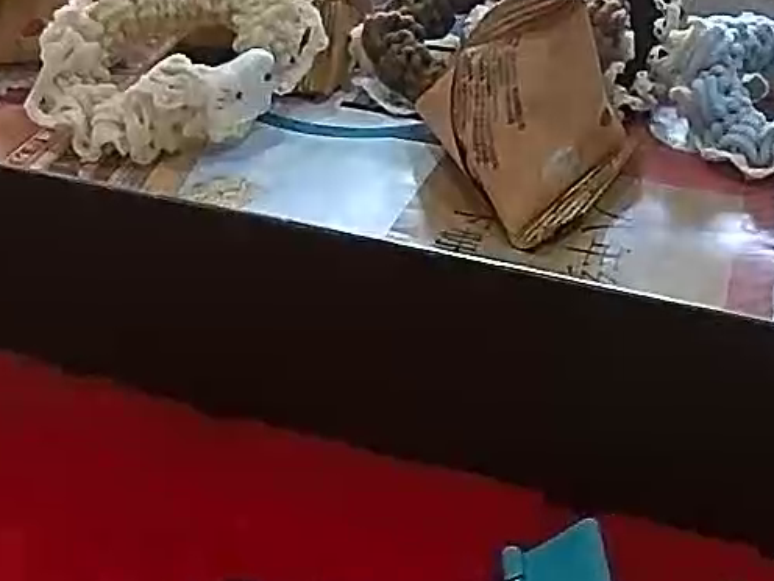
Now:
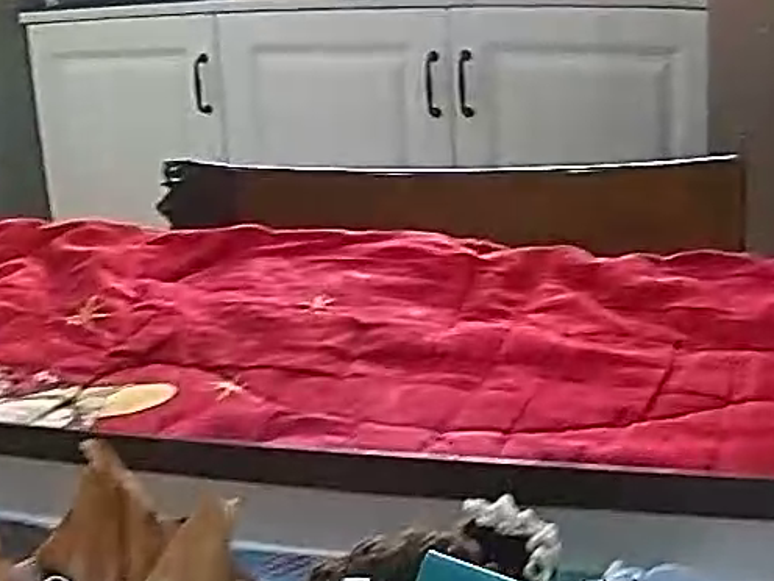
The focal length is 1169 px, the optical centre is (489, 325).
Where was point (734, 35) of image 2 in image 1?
out of view
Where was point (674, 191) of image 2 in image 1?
out of view
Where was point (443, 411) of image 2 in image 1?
out of view
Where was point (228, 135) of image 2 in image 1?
out of view
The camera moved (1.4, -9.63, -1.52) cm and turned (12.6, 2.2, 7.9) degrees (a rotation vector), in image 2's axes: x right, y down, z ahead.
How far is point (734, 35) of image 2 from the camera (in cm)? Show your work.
Match in image 1: out of view, so can't triangulate
Estimated depth ~ 139.0 cm
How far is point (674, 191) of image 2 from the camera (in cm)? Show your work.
Match in image 1: out of view, so can't triangulate
Estimated depth ~ 81.5 cm
